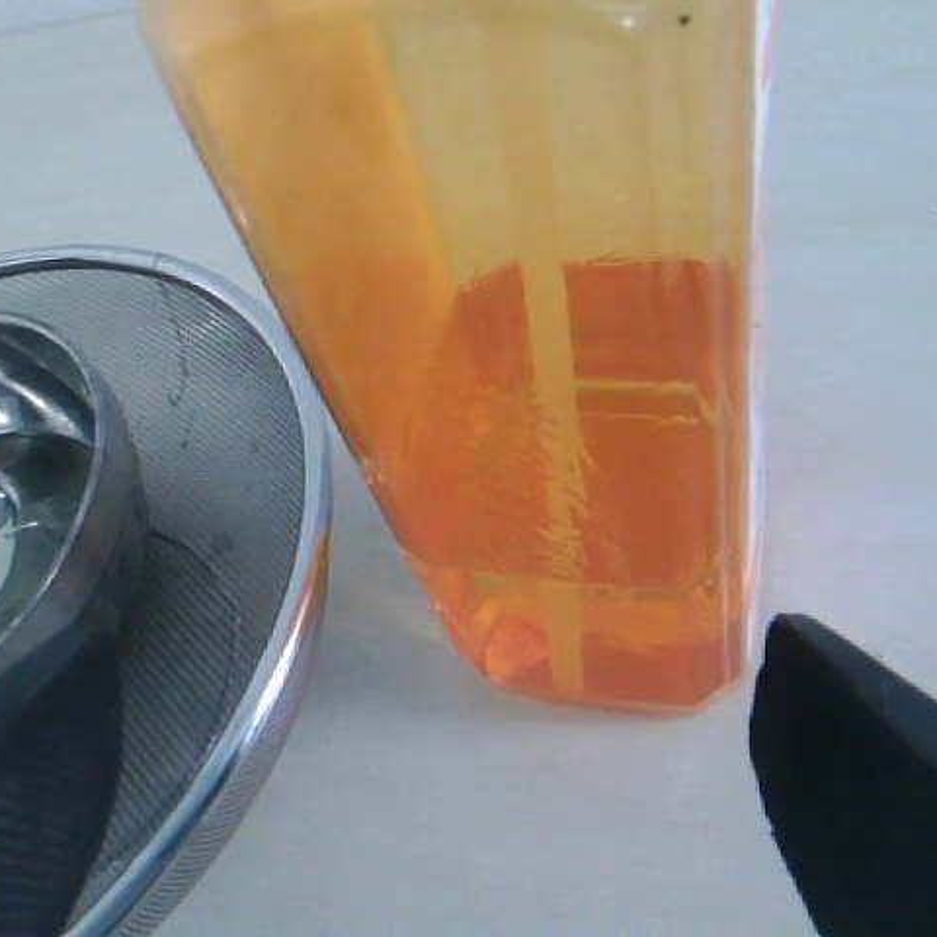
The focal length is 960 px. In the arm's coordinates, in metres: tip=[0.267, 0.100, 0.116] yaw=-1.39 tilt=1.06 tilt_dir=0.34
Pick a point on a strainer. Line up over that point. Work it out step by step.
Strainer: pixel (202, 369)
Going straight down, the gripper lands at: (580, 924)
Gap right in the picture: about -0.086 m
Gap up in the picture: about 0.133 m
Picture right, in the arm's axes = (cos(yaw), sin(yaw)) = (cos(-1.39), sin(-1.39)) = (0.180, -0.984)
Picture up, in the arm's axes = (-sin(yaw), cos(yaw)) = (0.984, 0.180)
Move = gap right * picture right + gap up * picture up = -0.086 * (0.180, -0.984) + 0.133 * (0.984, 0.180) = (0.115, 0.109) m
New position = tip + move = (0.267, 0.100) + (0.115, 0.109) = (0.382, 0.209) m
Distance to move = sqrt(0.115^2 + 0.109^2) = 0.158 m
Already lined up (within 0.02 m)? 0.158 >= 0.02, so no
